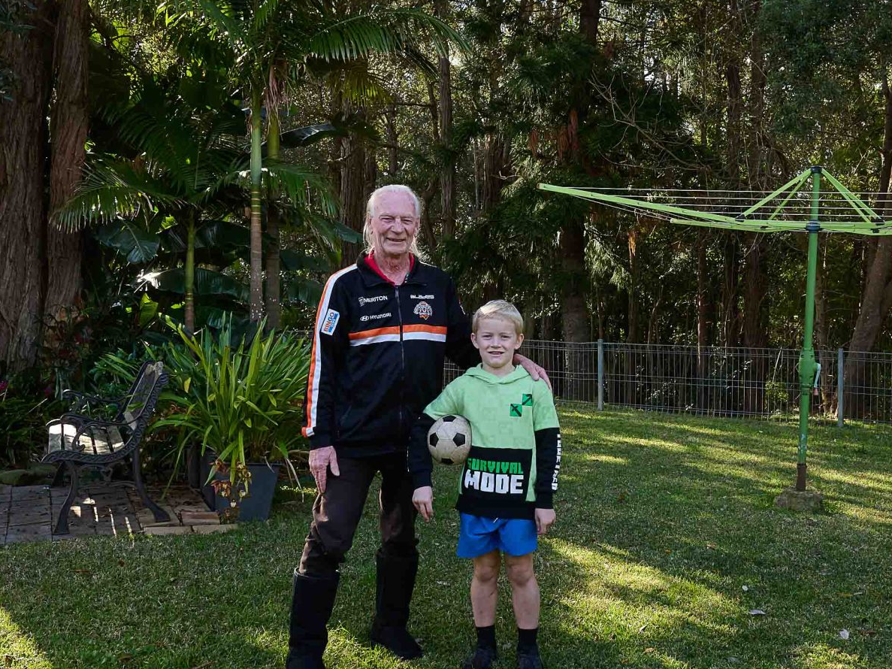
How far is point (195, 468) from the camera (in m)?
7.164
